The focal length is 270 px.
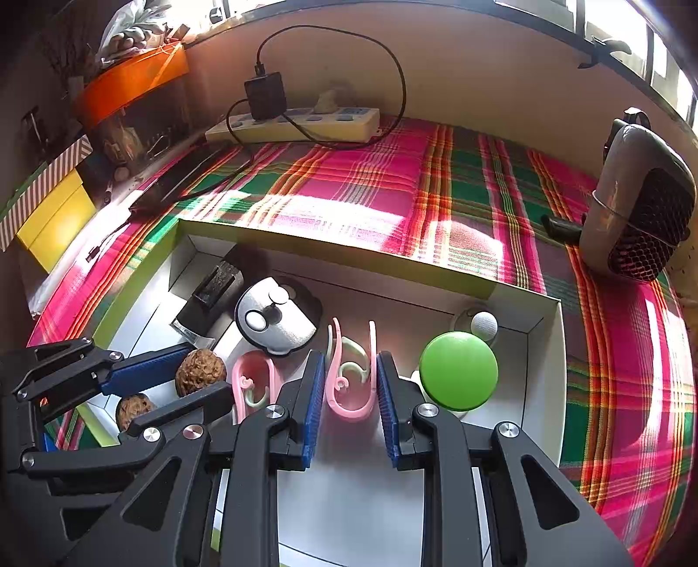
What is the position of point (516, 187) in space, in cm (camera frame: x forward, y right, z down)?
(22.3, 17.6, -11.0)

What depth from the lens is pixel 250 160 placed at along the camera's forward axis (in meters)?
0.277

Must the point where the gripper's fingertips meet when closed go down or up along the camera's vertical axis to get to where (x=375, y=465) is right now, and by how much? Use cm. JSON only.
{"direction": "down", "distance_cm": 4.1}

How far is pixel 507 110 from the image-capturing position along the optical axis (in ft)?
0.869

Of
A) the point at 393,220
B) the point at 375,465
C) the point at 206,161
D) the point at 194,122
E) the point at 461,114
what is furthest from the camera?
the point at 194,122

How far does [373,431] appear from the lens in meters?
0.111

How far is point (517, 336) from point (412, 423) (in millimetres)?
97

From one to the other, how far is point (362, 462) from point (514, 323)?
107mm

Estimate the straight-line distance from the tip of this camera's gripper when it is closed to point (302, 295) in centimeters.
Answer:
4.5

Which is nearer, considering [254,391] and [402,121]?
[254,391]

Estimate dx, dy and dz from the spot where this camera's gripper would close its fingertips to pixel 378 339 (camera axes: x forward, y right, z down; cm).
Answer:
(0.8, 1.5, -1.3)

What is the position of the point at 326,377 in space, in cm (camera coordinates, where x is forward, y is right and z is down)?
(11.4, -0.9, 3.7)

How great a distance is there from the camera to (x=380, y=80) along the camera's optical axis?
0.983 feet

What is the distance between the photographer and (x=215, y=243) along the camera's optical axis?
166 mm

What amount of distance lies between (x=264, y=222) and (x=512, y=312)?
18.1 cm

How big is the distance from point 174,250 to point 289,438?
0.518ft

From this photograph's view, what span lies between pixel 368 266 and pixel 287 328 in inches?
2.00

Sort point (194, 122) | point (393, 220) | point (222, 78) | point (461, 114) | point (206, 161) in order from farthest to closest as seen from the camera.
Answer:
point (194, 122) → point (222, 78) → point (461, 114) → point (206, 161) → point (393, 220)

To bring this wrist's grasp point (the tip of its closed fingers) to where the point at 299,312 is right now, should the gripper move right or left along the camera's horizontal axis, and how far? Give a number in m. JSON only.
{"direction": "left", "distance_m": 0.025}

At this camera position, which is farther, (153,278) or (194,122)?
(194,122)

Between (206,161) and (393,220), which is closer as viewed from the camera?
(393,220)

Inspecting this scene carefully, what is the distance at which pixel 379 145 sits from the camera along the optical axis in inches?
10.82

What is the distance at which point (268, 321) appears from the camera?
0.125m

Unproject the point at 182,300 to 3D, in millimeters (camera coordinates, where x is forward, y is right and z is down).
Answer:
(159, -113, 5)

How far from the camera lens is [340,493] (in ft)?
0.311

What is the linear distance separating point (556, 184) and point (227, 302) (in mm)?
363

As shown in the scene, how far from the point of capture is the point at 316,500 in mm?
93
